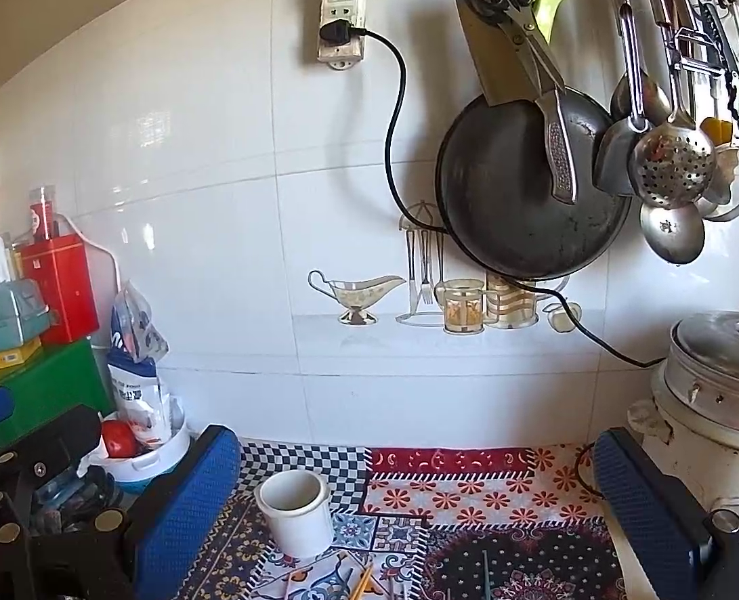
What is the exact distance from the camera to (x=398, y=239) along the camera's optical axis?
542 millimetres

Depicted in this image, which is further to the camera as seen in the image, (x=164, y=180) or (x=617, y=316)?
(x=164, y=180)

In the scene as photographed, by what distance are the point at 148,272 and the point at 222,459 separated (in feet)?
2.083

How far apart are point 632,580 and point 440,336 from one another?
0.421m

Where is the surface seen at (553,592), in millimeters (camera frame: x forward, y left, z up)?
(361, -204, -339)

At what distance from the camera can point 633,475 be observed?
8.2cm

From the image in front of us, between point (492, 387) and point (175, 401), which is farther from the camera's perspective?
point (175, 401)

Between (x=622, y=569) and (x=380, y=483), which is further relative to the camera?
(x=380, y=483)

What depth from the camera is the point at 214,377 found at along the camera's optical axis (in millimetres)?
668

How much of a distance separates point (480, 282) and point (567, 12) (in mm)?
393

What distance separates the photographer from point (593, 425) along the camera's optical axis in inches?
21.84

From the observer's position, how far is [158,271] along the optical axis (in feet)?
2.080

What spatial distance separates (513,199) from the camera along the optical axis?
1.404 ft

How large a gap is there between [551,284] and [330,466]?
0.441 m

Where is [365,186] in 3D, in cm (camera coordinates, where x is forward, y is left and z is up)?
(53.1, 0.7, 14.7)

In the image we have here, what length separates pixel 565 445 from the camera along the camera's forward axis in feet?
1.875

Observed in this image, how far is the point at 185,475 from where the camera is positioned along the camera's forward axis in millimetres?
92

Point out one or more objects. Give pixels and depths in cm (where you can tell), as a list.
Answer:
- black pan [528, 186]: 41.8 cm
- white cup [294, 509]
- patterned cloth [460, 477]: 58.7 cm
- white rice cooker [738, 416]: 28.0 cm
